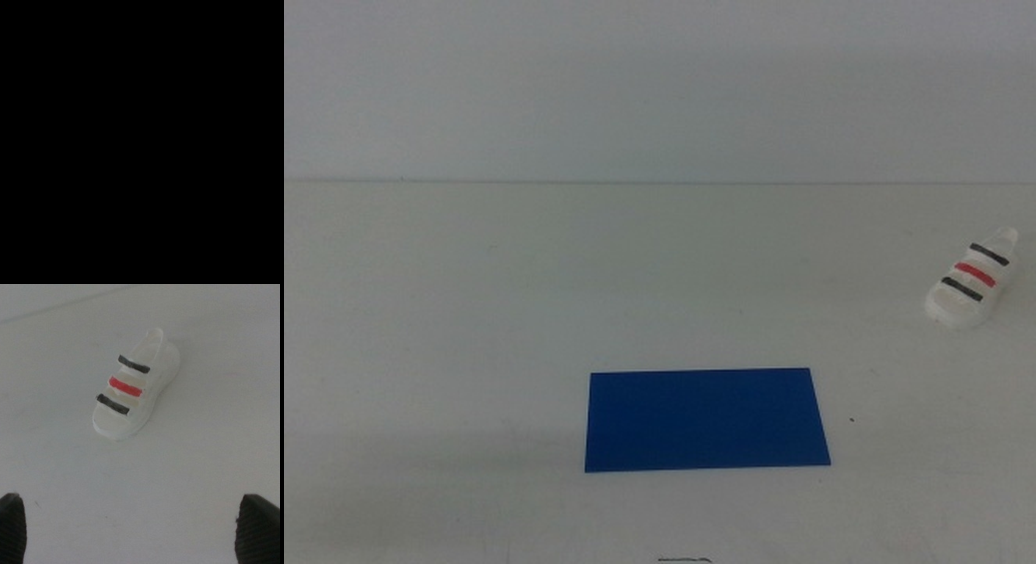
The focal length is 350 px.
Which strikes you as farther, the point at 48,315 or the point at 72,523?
the point at 48,315

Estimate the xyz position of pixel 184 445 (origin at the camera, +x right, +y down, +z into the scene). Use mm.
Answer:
(44, 21, 350)

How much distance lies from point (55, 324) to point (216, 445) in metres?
0.286

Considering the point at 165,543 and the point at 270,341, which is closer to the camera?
the point at 165,543

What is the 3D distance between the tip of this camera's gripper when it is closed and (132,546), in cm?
20.1

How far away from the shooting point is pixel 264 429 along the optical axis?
34.5cm

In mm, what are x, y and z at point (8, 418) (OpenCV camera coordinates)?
(-158, -7, 409)

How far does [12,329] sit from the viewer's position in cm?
50.0

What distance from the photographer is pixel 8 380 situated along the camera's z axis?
443 millimetres

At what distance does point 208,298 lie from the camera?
1.495 feet

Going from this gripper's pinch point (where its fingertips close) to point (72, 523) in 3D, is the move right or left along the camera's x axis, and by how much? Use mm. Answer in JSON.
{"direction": "left", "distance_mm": 59}

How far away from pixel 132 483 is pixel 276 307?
0.267 metres

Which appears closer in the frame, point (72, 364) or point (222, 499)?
point (222, 499)

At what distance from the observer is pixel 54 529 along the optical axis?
32.5 cm

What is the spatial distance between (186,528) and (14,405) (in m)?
0.249

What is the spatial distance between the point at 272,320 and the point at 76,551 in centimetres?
32.7

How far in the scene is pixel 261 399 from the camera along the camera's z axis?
1.190ft

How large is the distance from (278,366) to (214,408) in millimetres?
81

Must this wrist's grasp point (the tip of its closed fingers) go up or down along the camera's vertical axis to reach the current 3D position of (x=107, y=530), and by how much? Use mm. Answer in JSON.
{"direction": "down", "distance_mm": 64}

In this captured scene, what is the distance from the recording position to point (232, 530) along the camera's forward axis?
301 mm

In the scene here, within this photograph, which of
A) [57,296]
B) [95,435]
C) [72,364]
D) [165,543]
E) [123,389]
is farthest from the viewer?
[57,296]

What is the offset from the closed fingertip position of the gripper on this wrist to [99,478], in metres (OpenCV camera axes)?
(-0.037, 0.021, 0.228)

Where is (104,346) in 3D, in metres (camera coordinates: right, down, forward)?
(-0.045, -0.098, 0.444)

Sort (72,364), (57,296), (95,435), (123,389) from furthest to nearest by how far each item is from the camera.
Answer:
(57,296), (72,364), (95,435), (123,389)

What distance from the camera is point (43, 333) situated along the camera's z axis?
48.1 centimetres

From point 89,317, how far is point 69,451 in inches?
8.18

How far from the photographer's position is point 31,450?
37.8 cm
